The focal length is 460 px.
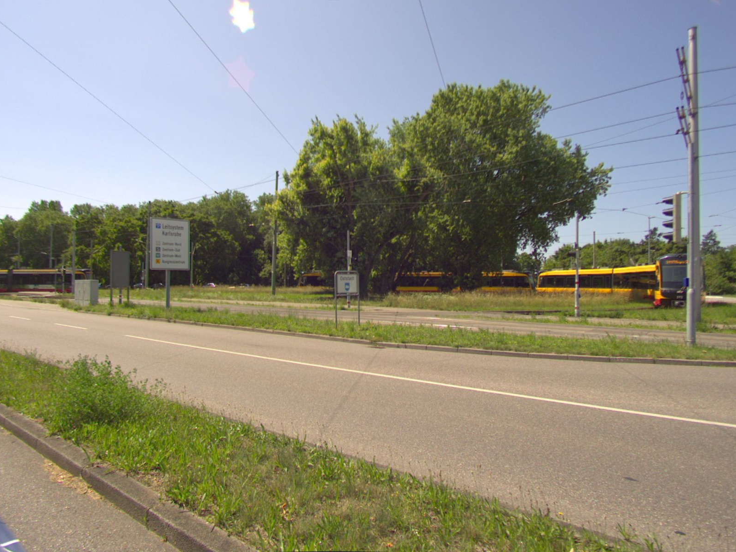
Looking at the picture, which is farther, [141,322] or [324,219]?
[324,219]

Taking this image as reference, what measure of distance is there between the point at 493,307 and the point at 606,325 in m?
9.24

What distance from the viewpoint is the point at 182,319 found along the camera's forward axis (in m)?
18.2

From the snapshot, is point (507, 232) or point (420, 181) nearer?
point (420, 181)

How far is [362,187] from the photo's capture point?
119 ft

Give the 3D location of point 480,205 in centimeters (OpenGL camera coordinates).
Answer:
(931, 567, -3900)

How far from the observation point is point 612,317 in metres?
20.9

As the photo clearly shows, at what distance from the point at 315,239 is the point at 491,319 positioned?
1984 cm

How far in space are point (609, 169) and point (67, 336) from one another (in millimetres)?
38242

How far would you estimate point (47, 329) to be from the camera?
15.2 meters

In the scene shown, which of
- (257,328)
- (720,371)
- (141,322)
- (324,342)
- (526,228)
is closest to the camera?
(720,371)

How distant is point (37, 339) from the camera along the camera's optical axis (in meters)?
12.0

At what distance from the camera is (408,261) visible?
2215 inches

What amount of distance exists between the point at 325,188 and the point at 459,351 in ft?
87.9

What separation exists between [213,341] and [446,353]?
6.52m

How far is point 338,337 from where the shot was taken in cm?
1310

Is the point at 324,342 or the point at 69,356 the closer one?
the point at 69,356

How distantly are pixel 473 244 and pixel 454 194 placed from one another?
553 cm

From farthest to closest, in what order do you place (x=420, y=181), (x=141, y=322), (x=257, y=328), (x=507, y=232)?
(x=507, y=232), (x=420, y=181), (x=141, y=322), (x=257, y=328)

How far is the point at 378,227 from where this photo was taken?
35.2m

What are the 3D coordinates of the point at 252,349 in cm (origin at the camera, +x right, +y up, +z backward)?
(-282, -174, -1100)

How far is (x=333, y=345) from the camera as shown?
1222 centimetres

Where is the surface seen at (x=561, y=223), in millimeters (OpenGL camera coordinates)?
(15142, 4020, -37188)
